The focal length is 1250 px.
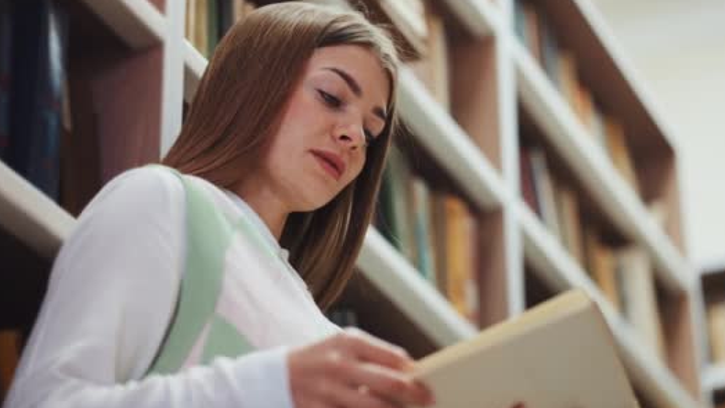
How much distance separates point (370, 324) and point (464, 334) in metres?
0.17

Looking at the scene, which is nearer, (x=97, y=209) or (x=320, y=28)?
(x=97, y=209)

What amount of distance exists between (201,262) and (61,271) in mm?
126

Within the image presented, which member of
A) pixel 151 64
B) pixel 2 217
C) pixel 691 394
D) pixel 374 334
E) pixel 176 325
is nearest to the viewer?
pixel 176 325

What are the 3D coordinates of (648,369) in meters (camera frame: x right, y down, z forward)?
(0.68, 0.39, 2.95)

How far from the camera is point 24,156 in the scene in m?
1.38

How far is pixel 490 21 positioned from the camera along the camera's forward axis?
255 cm

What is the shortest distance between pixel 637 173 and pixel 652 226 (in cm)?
39

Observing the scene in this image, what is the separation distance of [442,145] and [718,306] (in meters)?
1.70

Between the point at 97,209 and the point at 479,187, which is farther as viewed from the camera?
the point at 479,187

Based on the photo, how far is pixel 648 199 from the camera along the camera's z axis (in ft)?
12.1

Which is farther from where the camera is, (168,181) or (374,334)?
(374,334)

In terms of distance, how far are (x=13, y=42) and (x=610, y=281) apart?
80.2 inches

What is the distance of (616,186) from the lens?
10.2ft

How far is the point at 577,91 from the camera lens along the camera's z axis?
315 centimetres

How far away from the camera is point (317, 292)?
5.09 ft

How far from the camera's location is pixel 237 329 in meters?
1.14

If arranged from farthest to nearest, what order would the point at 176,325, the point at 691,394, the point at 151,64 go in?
1. the point at 691,394
2. the point at 151,64
3. the point at 176,325

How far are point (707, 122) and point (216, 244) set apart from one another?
3435 mm

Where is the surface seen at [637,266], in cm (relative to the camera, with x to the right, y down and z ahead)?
(71, 16, 321)

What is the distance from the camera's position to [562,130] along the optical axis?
2.87 metres

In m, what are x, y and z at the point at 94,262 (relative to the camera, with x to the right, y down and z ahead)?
(-0.23, 0.05, 1.07)

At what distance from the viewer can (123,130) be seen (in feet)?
5.04
